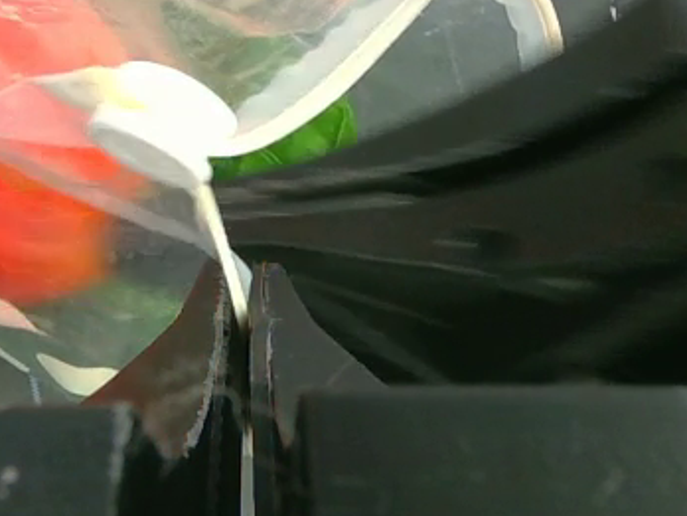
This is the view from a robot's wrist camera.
> Report the depth value at the surface at 2,402. [centimeters] Tell me briefly.
Depth: 33.2 cm.
> Between the surface at 2,402 and the surface at 680,301, how far is it in centimeters? Tell me briefly.
Around 29.3 cm, point to point.
> Estimate the distance from the camera to the surface at 476,210. [centimeters] Tell me briefly.
14.2 cm, roughly.
> camera to the surface at 421,129 distance pls
[centimeters] Tell me briefly.
About 15.4 cm.
> Would you say the surface at 680,301 or the surface at 528,366 is farther from the camera? Tell me briefly.
The more distant is the surface at 528,366.
> Which is closest to the camera between the surface at 609,184 and the surface at 401,161? Tell me briefly.
The surface at 609,184.
